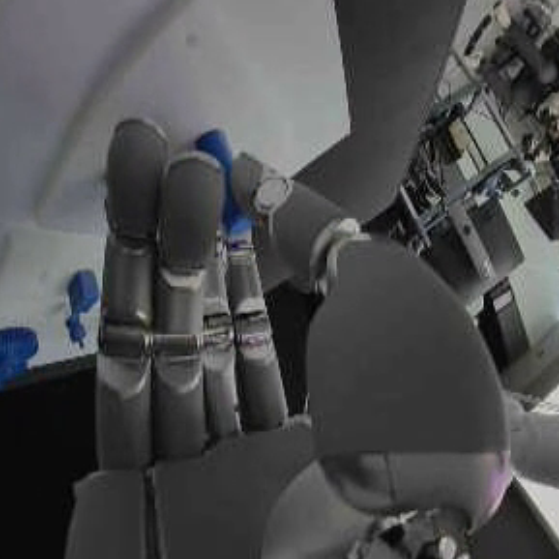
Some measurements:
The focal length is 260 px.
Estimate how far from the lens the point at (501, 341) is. Roughly 233.3 cm
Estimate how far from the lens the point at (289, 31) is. Roughly 9.5 cm
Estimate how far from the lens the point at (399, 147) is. Roughly 29.0 cm
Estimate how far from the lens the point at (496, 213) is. Roughly 95.0 cm
